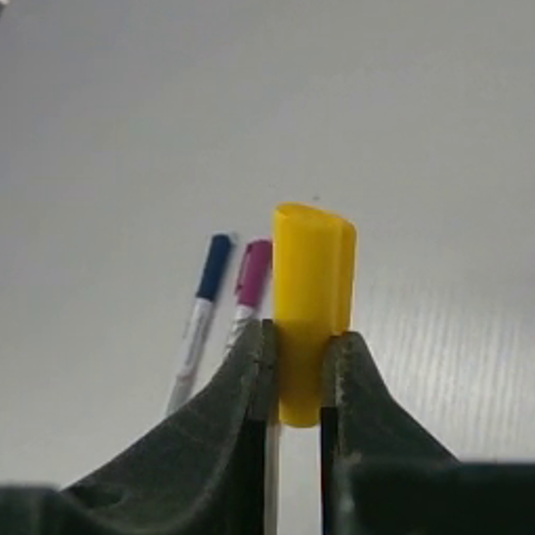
### The yellow cap near column 313, row 240 is staying where it is; to get the blue-capped pen near column 219, row 250 there, must it go farther from the camera or closer to it?
Closer

### Which horizontal direction does the blue-capped pen near column 219, row 250 take toward the yellow cap near column 313, row 240 in this image, right or left?
Right

### The magenta-capped pen near column 252, row 277 is the target. Does the yellow cap near column 313, row 240 need to go farther from the camera or closer to it to reach it? Answer with one word.
Farther

